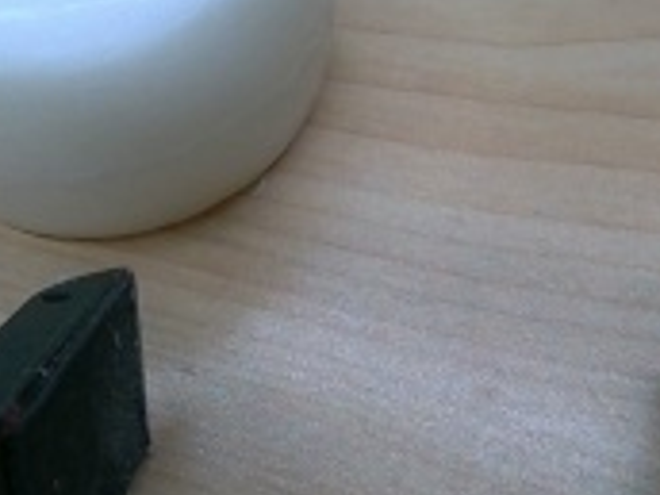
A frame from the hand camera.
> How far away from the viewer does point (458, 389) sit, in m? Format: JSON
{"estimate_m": 0.107}
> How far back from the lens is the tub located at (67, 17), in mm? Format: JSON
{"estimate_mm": 93}
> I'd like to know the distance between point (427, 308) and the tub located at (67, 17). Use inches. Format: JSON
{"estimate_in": 2.2}
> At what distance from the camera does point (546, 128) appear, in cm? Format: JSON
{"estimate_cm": 12.8}
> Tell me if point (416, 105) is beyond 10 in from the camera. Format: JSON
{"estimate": false}
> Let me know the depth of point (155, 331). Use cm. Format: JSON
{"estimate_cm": 11.2}
